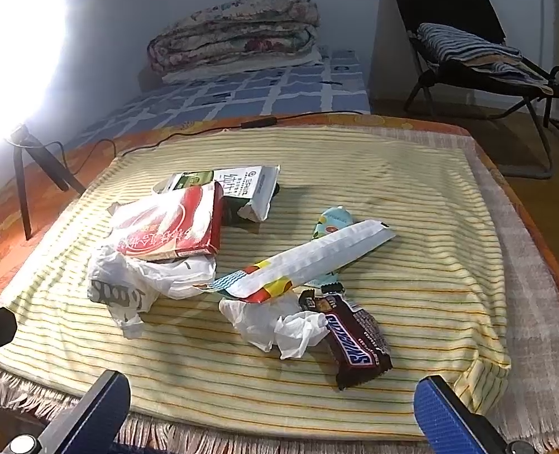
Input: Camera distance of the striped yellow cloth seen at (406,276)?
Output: About 29.1 cm from the camera.
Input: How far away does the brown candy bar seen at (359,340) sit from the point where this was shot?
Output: About 22.9 cm from the camera.
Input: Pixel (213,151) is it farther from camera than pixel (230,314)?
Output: yes
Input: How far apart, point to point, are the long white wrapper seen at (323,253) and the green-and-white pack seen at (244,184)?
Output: They're about 14.0 cm apart.
